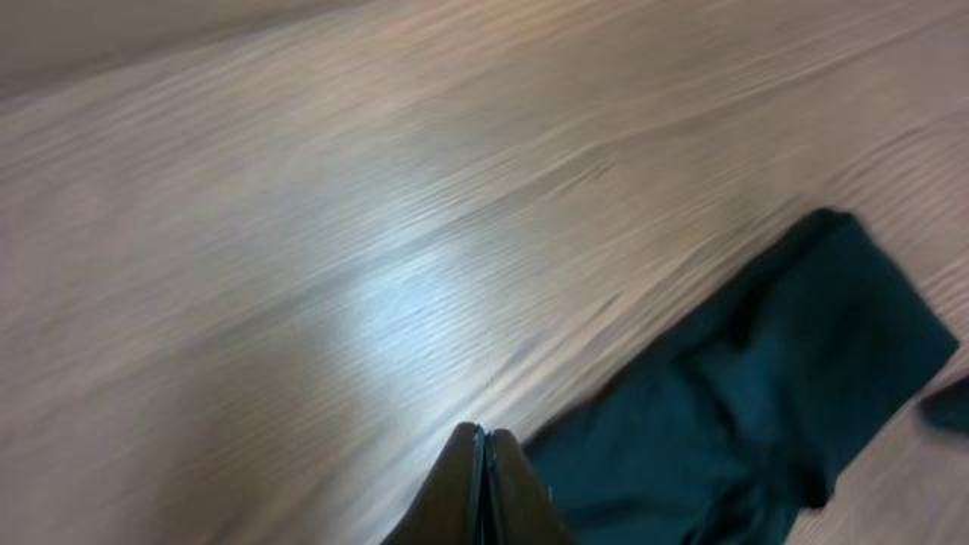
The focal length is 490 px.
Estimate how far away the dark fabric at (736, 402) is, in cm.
32.7
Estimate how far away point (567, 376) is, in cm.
32.8
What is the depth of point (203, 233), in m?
0.28
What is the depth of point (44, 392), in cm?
24.9
